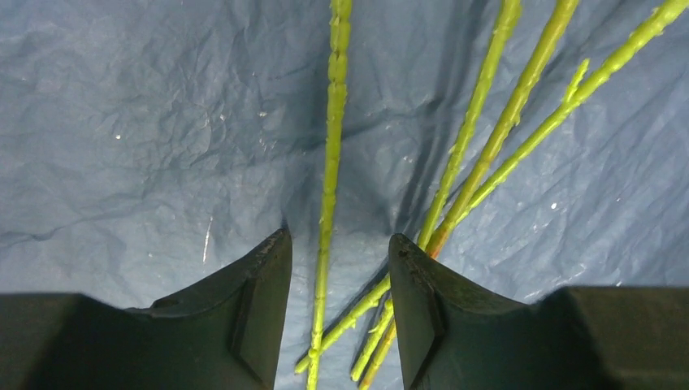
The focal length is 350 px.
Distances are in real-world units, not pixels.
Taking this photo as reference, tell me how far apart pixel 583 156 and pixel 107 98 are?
0.183m

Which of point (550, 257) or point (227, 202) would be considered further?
point (550, 257)

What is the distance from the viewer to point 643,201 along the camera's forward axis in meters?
0.164

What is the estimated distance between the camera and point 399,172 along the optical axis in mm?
142

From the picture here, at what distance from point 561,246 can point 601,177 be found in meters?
0.037

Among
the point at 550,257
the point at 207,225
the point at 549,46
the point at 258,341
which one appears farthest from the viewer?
the point at 550,257

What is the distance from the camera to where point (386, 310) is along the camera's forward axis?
0.167 metres

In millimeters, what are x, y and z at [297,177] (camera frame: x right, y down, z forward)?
(-18, -8, 137)

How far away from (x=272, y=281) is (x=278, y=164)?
4.6cm

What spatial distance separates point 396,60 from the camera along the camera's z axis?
12.2cm

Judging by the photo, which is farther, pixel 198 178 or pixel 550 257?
pixel 550 257

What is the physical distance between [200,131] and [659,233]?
220 mm

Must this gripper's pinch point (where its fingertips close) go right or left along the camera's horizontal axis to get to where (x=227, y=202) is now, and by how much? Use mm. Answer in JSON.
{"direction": "left", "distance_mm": 44}

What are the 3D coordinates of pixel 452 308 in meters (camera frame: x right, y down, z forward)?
(0.021, 0.021, 0.067)

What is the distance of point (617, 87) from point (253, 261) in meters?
0.152

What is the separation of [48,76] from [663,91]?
22.2 cm

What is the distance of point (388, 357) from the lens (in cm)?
19.3

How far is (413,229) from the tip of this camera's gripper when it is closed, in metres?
0.034

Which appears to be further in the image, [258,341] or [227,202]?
[227,202]

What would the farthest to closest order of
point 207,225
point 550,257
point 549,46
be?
1. point 550,257
2. point 207,225
3. point 549,46

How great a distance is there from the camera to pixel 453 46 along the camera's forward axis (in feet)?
0.401

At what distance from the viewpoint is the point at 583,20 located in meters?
0.124

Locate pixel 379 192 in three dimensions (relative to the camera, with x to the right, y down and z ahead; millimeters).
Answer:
(15, -2, 145)

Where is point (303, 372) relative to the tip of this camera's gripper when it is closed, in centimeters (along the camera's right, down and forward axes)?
(-2.0, 7.7, 4.1)

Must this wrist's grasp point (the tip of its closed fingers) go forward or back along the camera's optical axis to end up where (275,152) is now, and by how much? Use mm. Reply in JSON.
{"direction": "back", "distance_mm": 19}

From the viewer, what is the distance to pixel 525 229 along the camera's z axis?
163 mm

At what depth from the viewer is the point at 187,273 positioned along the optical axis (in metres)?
0.151
